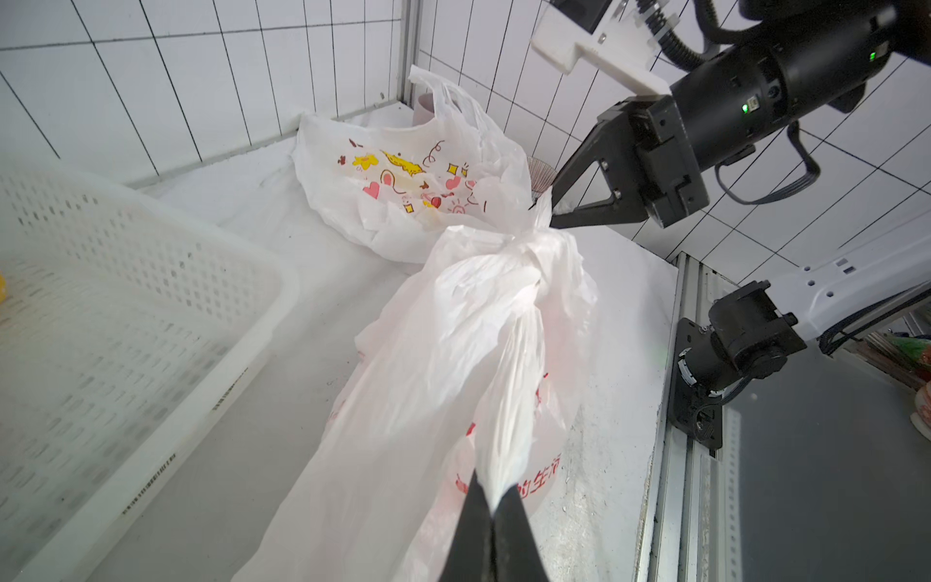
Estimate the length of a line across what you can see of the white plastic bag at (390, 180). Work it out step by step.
Physical size ~ 31.9 cm
Edge pixels: (318, 211), (503, 133)
Size in the image = sqrt((503 - 318)**2 + (211 - 133)**2) = 201 px
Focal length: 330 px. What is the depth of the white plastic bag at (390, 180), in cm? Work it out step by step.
Depth = focal length * physical size / size in the image = 330 * 31.9 / 201 = 52.4 cm
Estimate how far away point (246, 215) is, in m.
0.428
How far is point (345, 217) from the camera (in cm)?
43.9
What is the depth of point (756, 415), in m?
0.466
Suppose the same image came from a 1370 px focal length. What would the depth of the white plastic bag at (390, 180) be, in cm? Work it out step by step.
Depth = focal length * physical size / size in the image = 1370 * 31.9 / 201 = 217.4 cm
